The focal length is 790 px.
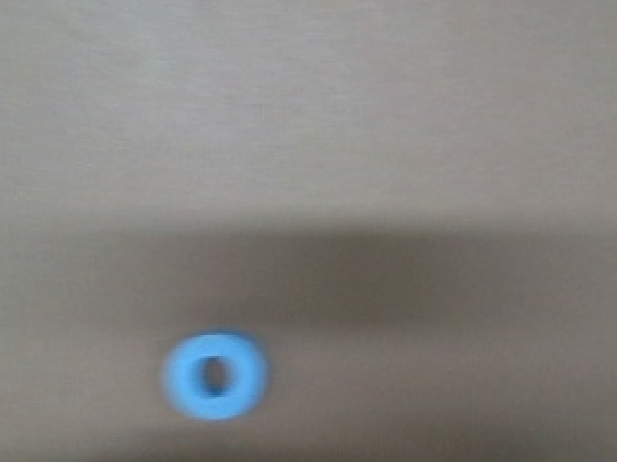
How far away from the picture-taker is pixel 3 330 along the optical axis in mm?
222

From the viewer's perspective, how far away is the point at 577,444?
228 mm

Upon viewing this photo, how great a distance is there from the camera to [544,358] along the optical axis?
225 millimetres

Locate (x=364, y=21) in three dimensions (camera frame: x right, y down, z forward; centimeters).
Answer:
(1.5, -5.7, 21.5)

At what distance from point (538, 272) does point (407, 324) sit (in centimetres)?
4.0

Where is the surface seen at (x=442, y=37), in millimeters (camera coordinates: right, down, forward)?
(37, -53, 216)

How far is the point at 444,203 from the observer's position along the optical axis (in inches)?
8.68

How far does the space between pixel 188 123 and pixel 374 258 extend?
63 millimetres

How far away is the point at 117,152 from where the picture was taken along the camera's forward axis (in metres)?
0.218

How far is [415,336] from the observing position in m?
0.224

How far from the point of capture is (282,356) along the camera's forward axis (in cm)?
22.4

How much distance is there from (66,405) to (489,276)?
12.4 cm

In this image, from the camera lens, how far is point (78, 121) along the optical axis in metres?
0.217

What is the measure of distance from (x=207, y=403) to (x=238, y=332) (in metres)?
0.021

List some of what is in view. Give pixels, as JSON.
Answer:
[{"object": "blue ring", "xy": [215, 377]}]
